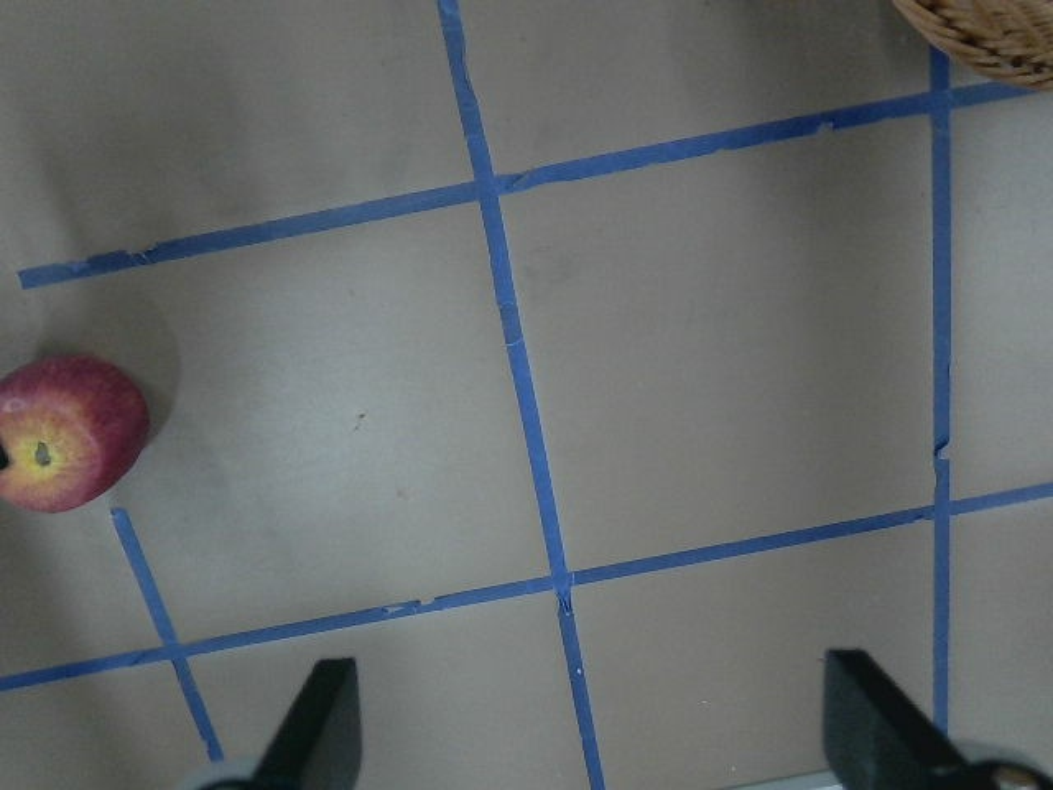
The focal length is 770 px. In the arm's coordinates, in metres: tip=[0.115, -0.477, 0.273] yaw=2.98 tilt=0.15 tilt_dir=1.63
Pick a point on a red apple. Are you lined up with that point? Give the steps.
Red apple: pixel (74, 420)
Going straight down, the gripper lands at: (535, 373)
Gap right in the image ~ -0.222 m
Gap up in the image ~ -0.002 m
Image right, in the arm's axes = (cos(yaw), sin(yaw)) = (cos(2.98), sin(2.98)) = (-0.987, 0.161)
Image up, in the arm's axes = (-sin(yaw), cos(yaw)) = (-0.161, -0.987)
Move = gap right * image right + gap up * image up = -0.222 * (-0.987, 0.161) + (-0.002) * (-0.161, -0.987) = (0.219, -0.034) m
Target = tip + move = (0.115, -0.477) + (0.219, -0.034) = (0.334, -0.511) m
Distance to move = sqrt(0.219**2 + (-0.034)**2) = 0.222 m
Lined up (within 0.02 m)? 0.222 >= 0.02, so no
